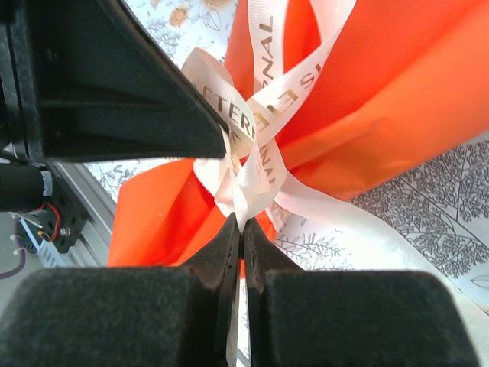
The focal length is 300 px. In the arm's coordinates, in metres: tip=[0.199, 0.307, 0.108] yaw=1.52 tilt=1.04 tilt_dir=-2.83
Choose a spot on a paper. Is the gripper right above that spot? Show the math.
Paper: at (398, 100)
Spot straight below the gripper: (307, 215)
Error right in the picture ≈ 0.069 m
Error up in the picture ≈ 0.060 m
Picture right, in the arm's axes = (cos(yaw), sin(yaw)) = (cos(1.52), sin(1.52)) = (0.051, 0.999)
Picture up, in the arm's axes = (-sin(yaw), cos(yaw)) = (-0.999, 0.051)
Move = error right * picture right + error up * picture up = 0.069 * (0.051, 0.999) + 0.060 * (-0.999, 0.051) = (-0.056, 0.072) m
New position = tip + move = (0.199, 0.307) + (-0.056, 0.072) = (0.143, 0.379) m
Distance to move = sqrt((-0.056)^2 + 0.072^2) = 0.091 m
Lined up (within 0.02 m)? 0.091 >= 0.02, so no
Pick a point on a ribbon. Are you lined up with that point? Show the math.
Ribbon: at (259, 164)
Spot straight below the gripper: (307, 215)
Error right in the picture ≈ 0.012 m, after correcting for the viewing angle (in raw pixels, the point is left of the landing spot)
Error up in the picture ≈ 0.027 m
Picture right, in the arm's axes = (cos(yaw), sin(yaw)) = (cos(1.52), sin(1.52)) = (0.051, 0.999)
Picture up, in the arm's axes = (-sin(yaw), cos(yaw)) = (-0.999, 0.051)
Move = error right * picture right + error up * picture up = 0.012 * (0.051, 0.999) + 0.027 * (-0.999, 0.051) = (-0.026, 0.013) m
New position = tip + move = (0.199, 0.307) + (-0.026, 0.013) = (0.173, 0.320) m
Distance to move = sqrt((-0.026)^2 + 0.013^2) = 0.029 m
Lined up (within 0.02 m)? 0.029 >= 0.02, so no
